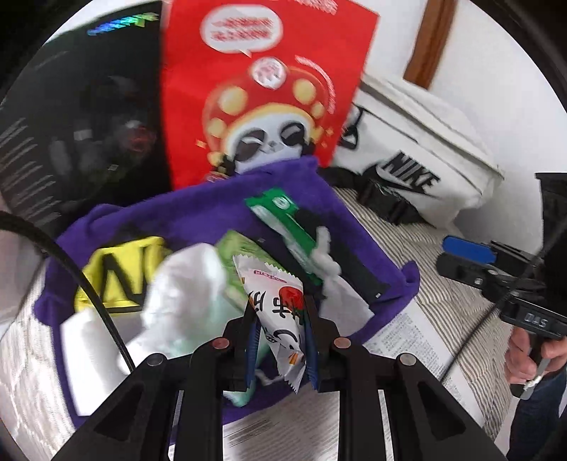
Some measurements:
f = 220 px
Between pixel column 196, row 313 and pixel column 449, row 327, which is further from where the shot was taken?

Pixel column 449, row 327.

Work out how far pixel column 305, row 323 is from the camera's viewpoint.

Approximately 10.0 centimetres.

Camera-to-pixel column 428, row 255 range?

Approximately 28.1 centimetres.

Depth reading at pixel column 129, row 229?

Approximately 16.8 centimetres.

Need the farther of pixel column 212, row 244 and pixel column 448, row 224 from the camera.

Pixel column 448, row 224.

